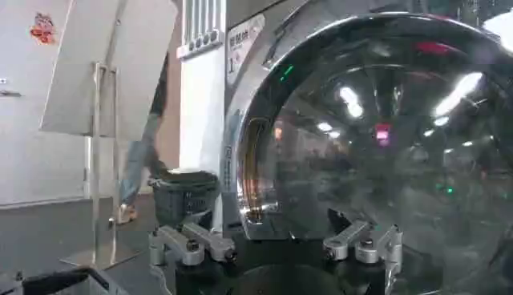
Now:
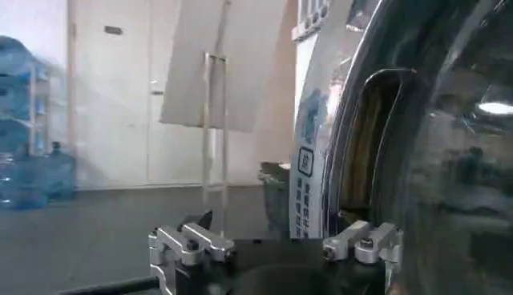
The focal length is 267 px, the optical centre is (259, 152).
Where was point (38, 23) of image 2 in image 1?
out of view
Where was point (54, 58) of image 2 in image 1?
out of view
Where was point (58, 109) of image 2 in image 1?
out of view
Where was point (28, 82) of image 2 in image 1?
out of view
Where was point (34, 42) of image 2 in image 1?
out of view
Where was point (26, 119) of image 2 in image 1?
out of view
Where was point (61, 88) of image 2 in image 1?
out of view
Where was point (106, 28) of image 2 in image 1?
out of view
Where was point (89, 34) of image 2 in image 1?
out of view
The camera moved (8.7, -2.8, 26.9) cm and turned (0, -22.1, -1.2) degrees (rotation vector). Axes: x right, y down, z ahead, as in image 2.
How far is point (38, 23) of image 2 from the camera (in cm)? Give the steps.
Match in image 1: out of view, so can't triangulate
Depth ≈ 193.7 cm
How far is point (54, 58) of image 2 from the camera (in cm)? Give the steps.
Match in image 1: out of view, so can't triangulate
Depth ≈ 200.0 cm
